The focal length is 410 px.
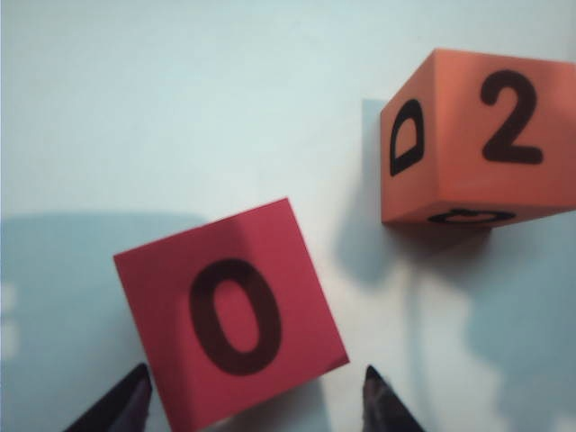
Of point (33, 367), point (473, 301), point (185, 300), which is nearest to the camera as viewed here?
point (185, 300)

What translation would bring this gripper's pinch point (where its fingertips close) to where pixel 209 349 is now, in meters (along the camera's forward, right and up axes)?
(0.015, -0.014, 0.002)

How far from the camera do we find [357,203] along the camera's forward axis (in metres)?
0.17

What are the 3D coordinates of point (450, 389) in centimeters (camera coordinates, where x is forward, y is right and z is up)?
(16.7, 6.3, -7.0)

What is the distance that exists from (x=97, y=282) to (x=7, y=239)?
0.119 ft

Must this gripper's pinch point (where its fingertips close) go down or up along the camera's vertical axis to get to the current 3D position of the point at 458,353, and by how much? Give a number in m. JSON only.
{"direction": "down", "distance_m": 0.019}

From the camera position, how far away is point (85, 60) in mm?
167

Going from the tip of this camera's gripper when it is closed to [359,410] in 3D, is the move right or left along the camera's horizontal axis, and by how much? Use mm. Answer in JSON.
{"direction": "right", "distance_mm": 34}

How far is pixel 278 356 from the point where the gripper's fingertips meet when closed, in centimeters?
1.8

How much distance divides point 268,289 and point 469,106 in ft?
0.28

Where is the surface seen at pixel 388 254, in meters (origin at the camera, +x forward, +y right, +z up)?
(0.173, 0.039, -0.016)

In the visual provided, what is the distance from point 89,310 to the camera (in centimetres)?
15.3

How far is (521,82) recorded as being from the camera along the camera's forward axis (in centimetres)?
13.6

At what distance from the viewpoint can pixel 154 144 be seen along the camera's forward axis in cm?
16.5

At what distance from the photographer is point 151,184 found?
0.535 feet

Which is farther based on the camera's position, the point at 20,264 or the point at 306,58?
the point at 306,58

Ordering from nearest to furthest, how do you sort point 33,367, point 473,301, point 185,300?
point 185,300
point 33,367
point 473,301

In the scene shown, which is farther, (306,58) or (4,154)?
(306,58)

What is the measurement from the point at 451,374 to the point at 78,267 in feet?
0.50

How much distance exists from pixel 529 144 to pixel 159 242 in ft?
0.39

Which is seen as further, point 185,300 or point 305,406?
point 305,406

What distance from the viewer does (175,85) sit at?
170 mm

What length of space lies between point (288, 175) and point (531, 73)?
0.09 m

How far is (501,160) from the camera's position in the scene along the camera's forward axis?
130 mm

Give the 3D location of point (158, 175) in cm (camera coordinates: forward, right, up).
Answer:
(16.4, -5.5, 1.7)

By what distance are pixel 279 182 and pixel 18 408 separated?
0.13 m

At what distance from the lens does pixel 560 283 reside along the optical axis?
0.596ft
